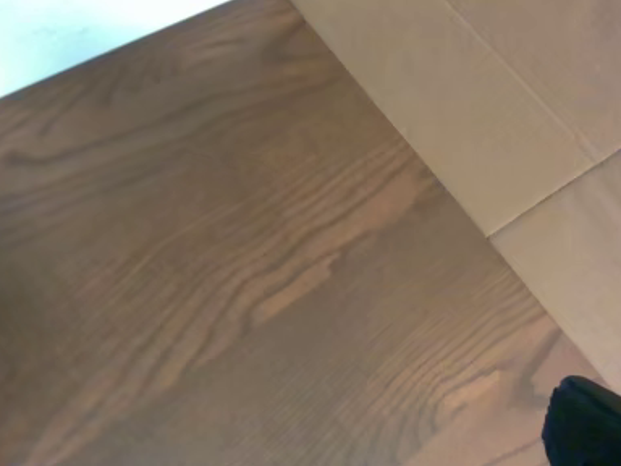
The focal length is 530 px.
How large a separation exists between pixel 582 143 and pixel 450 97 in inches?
5.36

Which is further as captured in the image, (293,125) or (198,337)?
(293,125)

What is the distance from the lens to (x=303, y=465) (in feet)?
1.557

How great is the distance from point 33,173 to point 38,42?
0.132 meters

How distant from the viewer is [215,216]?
0.540m

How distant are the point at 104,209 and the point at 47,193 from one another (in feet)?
0.195

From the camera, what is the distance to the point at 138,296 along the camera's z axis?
0.492 m

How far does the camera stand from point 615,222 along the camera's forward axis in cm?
47.3

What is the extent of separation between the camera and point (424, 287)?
568 mm

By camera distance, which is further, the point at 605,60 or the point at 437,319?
the point at 437,319

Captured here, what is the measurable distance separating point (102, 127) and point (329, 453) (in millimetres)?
402

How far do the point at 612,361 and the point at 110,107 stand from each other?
1.921 feet

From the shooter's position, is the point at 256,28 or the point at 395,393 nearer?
the point at 395,393

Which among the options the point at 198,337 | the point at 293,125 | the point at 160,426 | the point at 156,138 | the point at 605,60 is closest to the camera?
the point at 605,60

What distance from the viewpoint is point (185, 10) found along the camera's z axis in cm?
60.7

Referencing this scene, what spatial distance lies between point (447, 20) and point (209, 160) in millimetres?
271

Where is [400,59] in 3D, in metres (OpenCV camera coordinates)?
(0.094, -0.185, 0.570)

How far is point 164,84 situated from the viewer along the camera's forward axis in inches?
22.92

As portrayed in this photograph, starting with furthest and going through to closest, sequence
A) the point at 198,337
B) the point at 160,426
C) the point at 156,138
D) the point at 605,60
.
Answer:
1. the point at 156,138
2. the point at 198,337
3. the point at 160,426
4. the point at 605,60

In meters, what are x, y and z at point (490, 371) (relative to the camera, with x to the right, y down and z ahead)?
(0.181, 0.141, 0.552)

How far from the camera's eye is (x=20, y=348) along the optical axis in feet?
1.474

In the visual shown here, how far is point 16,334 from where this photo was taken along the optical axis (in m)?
0.453

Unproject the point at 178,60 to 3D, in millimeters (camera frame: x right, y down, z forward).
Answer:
(-154, -201, 598)
